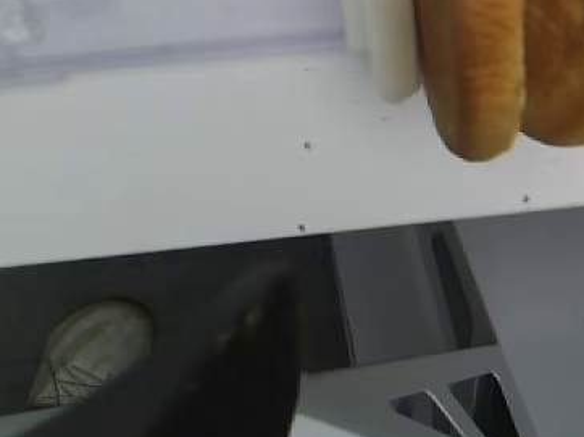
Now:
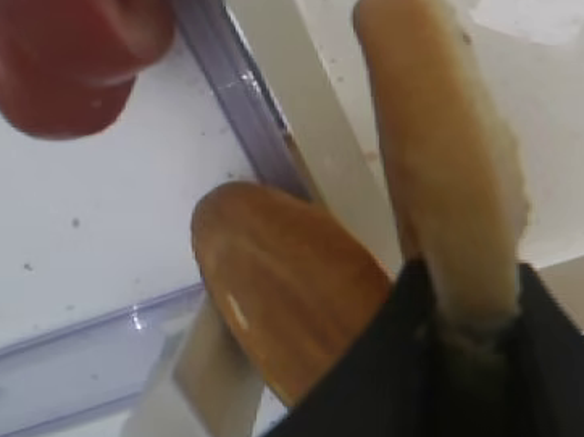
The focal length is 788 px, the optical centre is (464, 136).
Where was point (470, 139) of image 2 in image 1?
moved
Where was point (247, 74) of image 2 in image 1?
out of view
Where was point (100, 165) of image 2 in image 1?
out of view
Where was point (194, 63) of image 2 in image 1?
out of view
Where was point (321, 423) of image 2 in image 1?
on the gripper
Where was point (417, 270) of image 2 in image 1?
on the gripper
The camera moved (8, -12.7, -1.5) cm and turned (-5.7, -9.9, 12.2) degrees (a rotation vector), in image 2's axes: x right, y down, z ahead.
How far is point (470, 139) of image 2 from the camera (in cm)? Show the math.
In image 1: it moved, so can't triangulate
Estimated depth ≈ 9.9 cm
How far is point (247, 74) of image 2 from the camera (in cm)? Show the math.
In image 1: out of view, so can't triangulate
Estimated depth ≈ 21.5 cm
